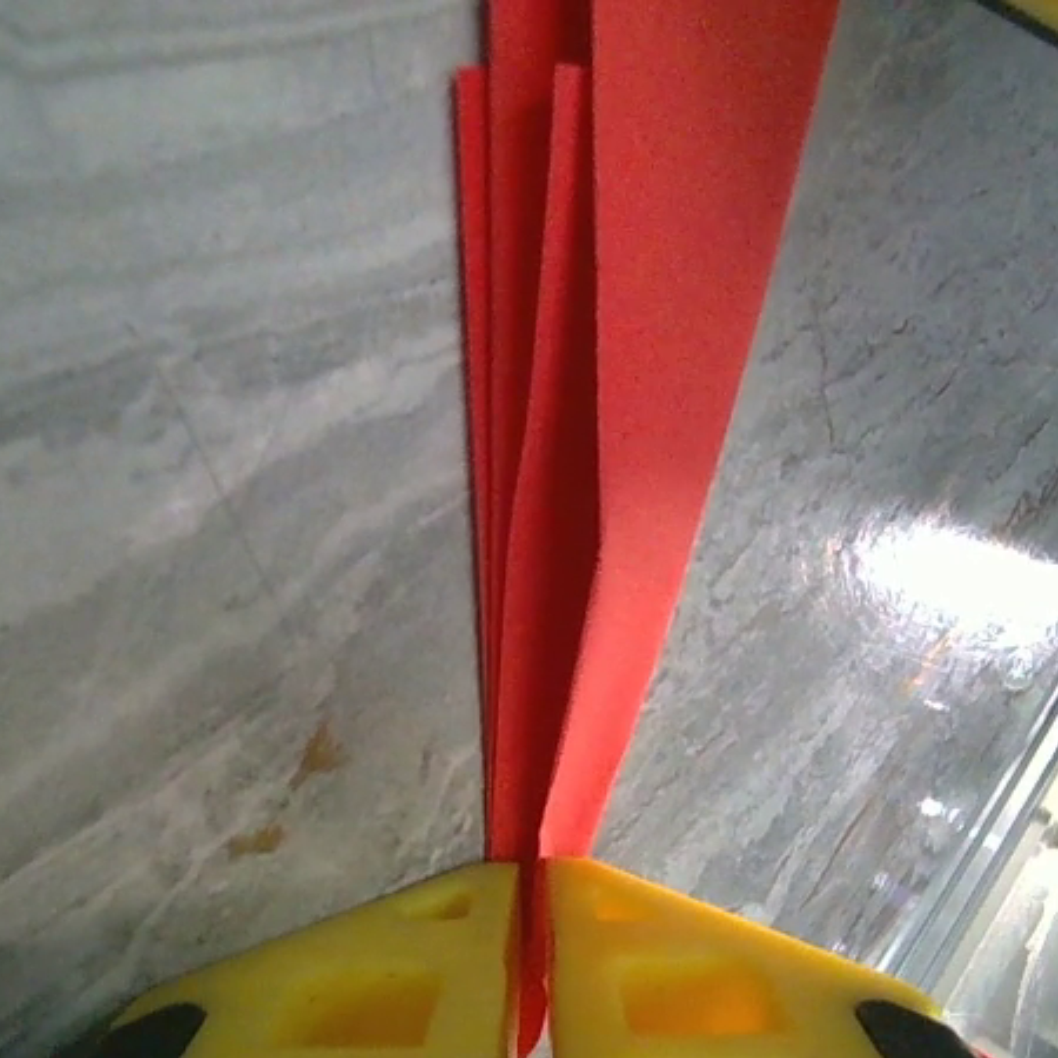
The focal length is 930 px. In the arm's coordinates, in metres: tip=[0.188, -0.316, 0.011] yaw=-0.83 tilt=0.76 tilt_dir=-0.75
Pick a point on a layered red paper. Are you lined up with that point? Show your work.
Layered red paper: at (631, 130)
Going straight down, the gripper lands at: (508, 901)
Error right in the image ≈ 0.012 m
Error up in the image ≈ 0.071 m
Image right, in the arm's axes = (cos(yaw), sin(yaw)) = (cos(-0.83), sin(-0.83)) = (0.675, -0.738)
Image up, in the arm's axes = (-sin(yaw), cos(yaw)) = (0.738, 0.675)
Move = error right × image right + error up × image up = 0.012 × (0.675, -0.738) + 0.071 × (0.738, 0.675) = (0.060, 0.039) m
New position = tip + move = (0.188, -0.316) + (0.060, 0.039) = (0.248, -0.277) m
Length of the move = √(0.060² + 0.039²) = 0.072 m
Lined up (within 0.02 m)? 0.072 ≥ 0.02, so no
